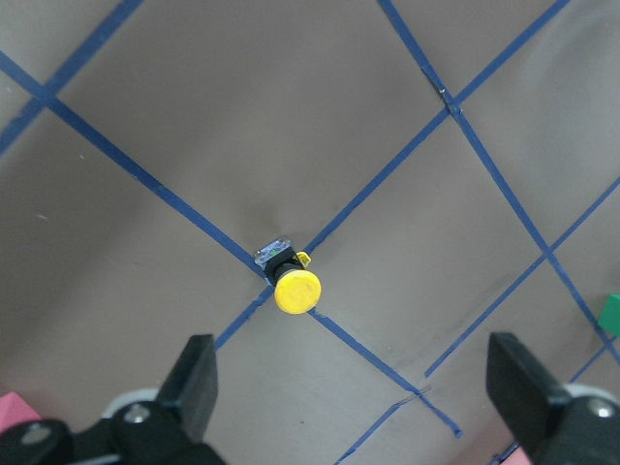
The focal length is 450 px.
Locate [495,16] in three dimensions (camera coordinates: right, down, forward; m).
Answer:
(0.161, -0.194, 0.409)

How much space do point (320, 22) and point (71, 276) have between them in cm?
28.8

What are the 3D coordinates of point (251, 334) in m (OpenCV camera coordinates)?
(-0.066, 0.103, 0.448)

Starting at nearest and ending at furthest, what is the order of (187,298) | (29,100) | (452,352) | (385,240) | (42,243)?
(29,100) → (42,243) → (187,298) → (385,240) → (452,352)

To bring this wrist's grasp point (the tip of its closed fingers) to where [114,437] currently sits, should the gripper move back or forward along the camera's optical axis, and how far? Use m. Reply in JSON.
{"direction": "back", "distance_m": 0.068}

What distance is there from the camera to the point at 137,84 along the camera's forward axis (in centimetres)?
33.5

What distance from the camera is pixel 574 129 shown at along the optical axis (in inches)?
19.23

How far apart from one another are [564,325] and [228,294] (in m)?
0.459

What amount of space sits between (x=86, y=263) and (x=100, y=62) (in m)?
0.159

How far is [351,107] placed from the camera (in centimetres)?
39.6

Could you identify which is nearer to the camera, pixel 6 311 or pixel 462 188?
pixel 6 311

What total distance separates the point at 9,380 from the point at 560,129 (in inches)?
22.88

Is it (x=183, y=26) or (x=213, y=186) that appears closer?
(x=183, y=26)

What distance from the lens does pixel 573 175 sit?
51.2 cm

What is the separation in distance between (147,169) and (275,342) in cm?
21.3

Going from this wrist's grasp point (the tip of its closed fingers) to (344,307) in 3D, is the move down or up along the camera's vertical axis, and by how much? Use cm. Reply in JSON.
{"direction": "down", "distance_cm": 4.2}

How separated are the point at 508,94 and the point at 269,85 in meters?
0.239

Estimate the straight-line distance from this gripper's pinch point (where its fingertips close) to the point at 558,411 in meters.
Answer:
0.071

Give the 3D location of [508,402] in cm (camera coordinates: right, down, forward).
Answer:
(5.4, 4.8, 12.7)

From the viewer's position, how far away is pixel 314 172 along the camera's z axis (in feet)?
1.336

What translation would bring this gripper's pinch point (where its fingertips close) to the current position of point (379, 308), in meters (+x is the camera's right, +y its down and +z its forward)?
(0.055, 0.046, 0.330)

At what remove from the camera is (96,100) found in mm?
330

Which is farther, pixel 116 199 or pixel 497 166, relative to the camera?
pixel 497 166

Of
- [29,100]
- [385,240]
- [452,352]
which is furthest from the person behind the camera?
[452,352]

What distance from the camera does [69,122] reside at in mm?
329

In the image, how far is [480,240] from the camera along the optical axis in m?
0.502

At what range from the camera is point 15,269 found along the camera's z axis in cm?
35.4
